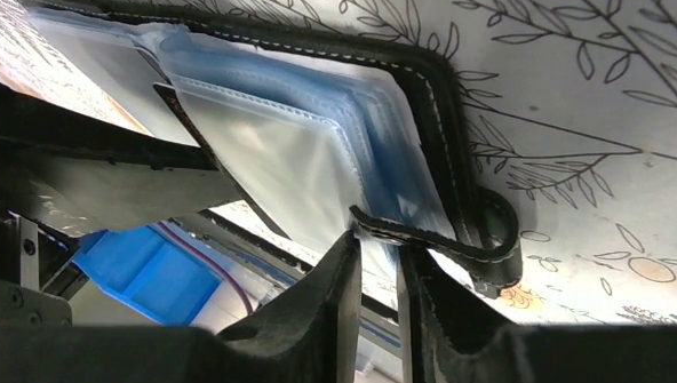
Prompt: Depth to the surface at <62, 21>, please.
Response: ~5.9 inches

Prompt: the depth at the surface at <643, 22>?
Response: ~2.2 inches

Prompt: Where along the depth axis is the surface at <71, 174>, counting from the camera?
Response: ~5.7 inches

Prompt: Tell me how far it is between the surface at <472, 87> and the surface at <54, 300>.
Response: ~6.1 inches

